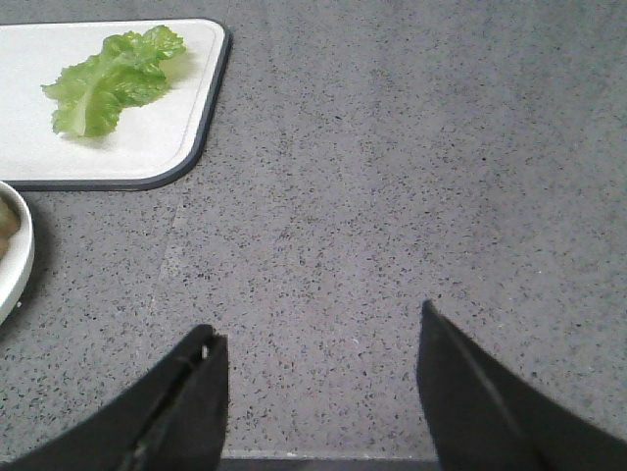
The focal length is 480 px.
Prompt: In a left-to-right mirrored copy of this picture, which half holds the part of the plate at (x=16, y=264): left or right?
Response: right

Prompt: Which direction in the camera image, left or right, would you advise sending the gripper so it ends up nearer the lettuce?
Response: left

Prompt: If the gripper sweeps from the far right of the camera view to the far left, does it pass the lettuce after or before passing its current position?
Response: after

